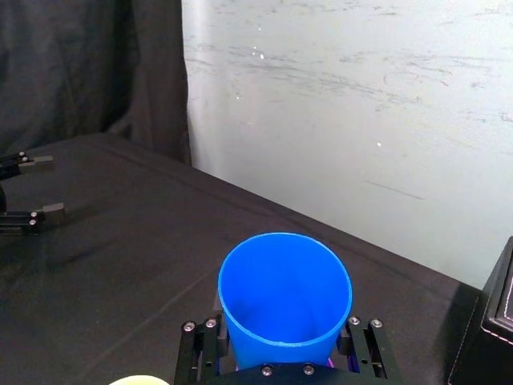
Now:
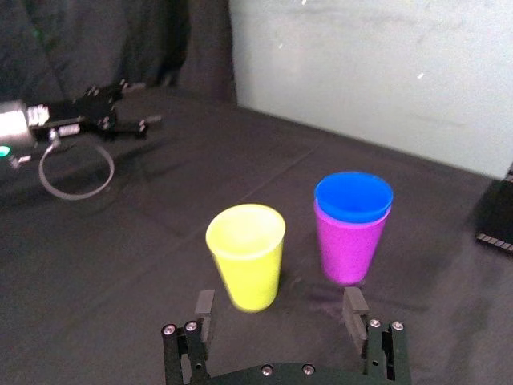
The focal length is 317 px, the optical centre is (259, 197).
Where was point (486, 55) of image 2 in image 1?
[444, 132]
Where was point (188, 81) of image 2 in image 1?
[136, 128]
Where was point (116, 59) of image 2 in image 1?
[49, 103]
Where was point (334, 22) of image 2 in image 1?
[293, 81]
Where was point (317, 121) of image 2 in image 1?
[275, 177]
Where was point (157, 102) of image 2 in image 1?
[93, 153]
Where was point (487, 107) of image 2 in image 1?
[447, 182]
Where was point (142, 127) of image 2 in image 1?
[33, 221]
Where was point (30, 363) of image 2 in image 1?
out of view
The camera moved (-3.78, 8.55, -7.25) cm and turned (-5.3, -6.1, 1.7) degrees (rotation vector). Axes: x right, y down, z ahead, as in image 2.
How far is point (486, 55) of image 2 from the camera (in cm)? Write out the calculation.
Match in image 1: (444, 132)
Lens distortion: small
Corrected for the turn = (444, 132) rotated by (5.3, 6.1, -1.7) degrees = (495, 88)
Disparity in y = 88 − 55 = 33 px
Pixels from centre = 88 − 197 = -109 px
Depth = (focal length × move down − pixels from centre × move ahead) / disparity = (317 × 8.55 − (-109) × (-7.25)) / 33 = (2710.35 − 790.25) / 33 = 1920.1 / 33 = 58.2 cm
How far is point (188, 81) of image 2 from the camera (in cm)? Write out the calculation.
Match in image 1: (136, 128)
Lens distortion: small
Corrected for the turn = (136, 128) rotated by (5.3, 6.1, -1.7) degrees = (169, 103)
Disparity in y = 103 − 81 = 22 px
Pixels from centre = 103 − 197 = -94 px
Depth = (focal length × move down − pixels from centre × move ahead) / disparity = (317 × 8.55 − (-94) × (-7.25)) / 22 = (2710.35 − 681.5) / 22 = 2028.85 / 22 = 92.2 cm
